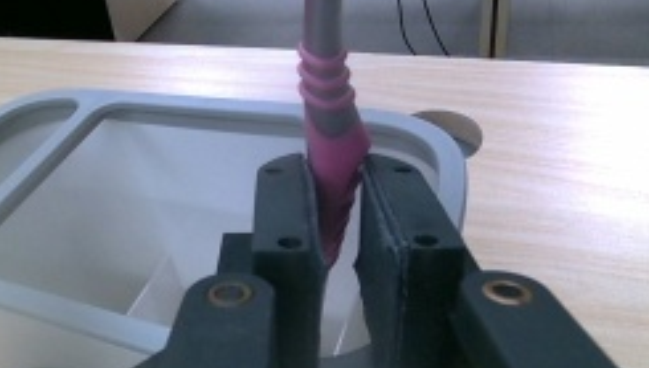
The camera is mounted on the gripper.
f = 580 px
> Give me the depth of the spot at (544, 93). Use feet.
1.1 feet
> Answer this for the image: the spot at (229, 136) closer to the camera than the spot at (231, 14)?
yes
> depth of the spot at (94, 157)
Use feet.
0.6 feet
